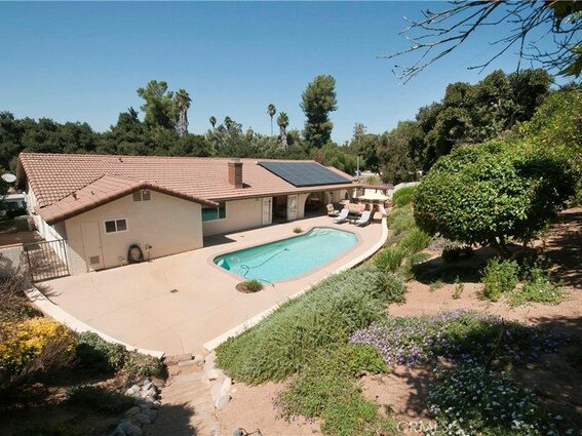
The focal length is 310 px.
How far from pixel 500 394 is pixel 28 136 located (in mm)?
52068

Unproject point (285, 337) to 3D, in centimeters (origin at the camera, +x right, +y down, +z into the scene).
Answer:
(-11, 253, 648)

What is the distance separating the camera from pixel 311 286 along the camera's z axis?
11214 millimetres

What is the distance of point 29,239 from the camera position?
17.4 meters

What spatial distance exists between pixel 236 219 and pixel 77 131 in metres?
35.1

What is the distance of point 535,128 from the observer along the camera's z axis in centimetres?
1111

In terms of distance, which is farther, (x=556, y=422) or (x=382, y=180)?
(x=382, y=180)

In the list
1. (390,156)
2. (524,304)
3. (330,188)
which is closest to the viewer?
(524,304)

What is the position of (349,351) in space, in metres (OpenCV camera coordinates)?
(1.10, 2.50, 5.74)

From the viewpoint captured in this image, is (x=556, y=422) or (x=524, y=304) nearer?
(x=556, y=422)

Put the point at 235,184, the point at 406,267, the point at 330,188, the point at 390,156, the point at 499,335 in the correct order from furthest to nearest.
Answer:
1. the point at 390,156
2. the point at 330,188
3. the point at 235,184
4. the point at 406,267
5. the point at 499,335

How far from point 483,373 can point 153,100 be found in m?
59.8

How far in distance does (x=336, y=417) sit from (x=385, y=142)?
50502 millimetres

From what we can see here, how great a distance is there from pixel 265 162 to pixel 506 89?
20.9m

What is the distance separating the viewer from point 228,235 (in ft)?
63.9

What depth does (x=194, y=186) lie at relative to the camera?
19193 mm

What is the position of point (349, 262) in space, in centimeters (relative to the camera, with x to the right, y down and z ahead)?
(282, 212, 1475)

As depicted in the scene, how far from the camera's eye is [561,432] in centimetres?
336

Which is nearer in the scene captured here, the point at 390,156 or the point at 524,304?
the point at 524,304

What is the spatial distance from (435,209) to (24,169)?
2091 centimetres

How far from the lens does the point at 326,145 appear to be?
57801 mm

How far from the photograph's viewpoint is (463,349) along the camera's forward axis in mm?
5259

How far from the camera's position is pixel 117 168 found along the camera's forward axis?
61.0 ft
